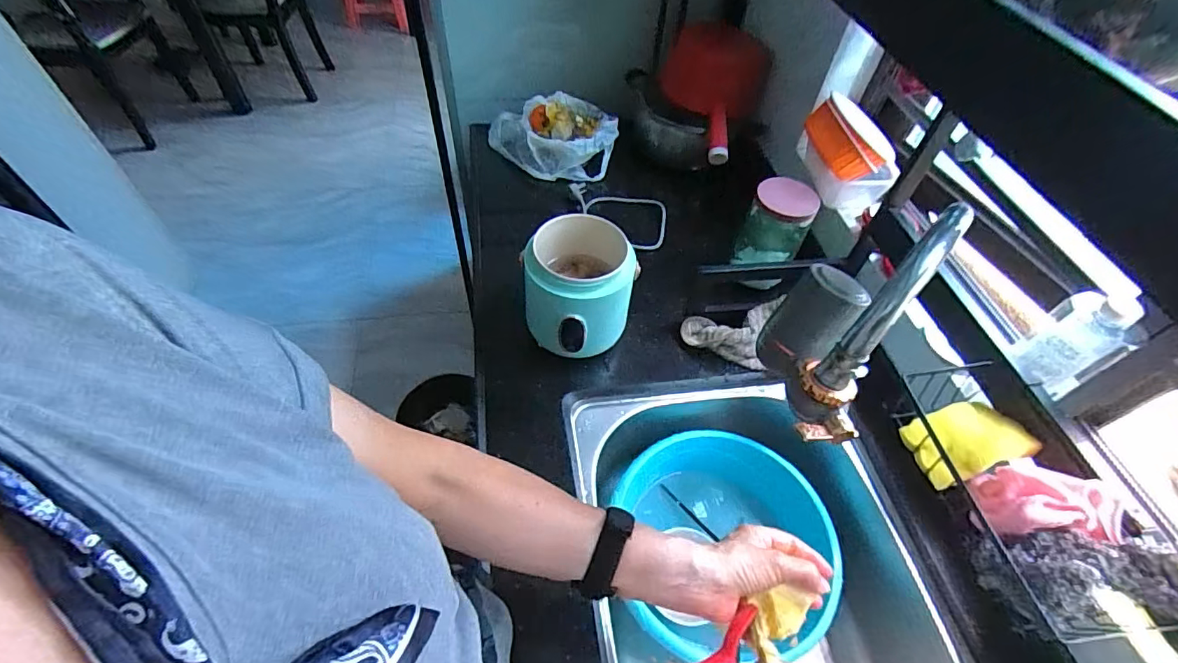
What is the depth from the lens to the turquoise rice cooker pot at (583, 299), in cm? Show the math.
Edges: (579, 213), (579, 359)
True size across the line of sight ≈ 21.0 cm
Size in the image = 359 - 213 = 146 px
Focal length ≈ 510 px
Distance from the camera = focal length * true size / size in the image = 510 * 21.0 / 146 = 73.4 cm
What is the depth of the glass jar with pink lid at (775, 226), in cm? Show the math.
Edges: (798, 180), (748, 287)
True size across the line of sight ≈ 18.7 cm
Size in the image = sqrt((798 - 748)^2 + (287 - 180)^2) = 118 px
Distance from the camera = focal length * true size / size in the image = 510 * 18.7 / 118 = 80.8 cm
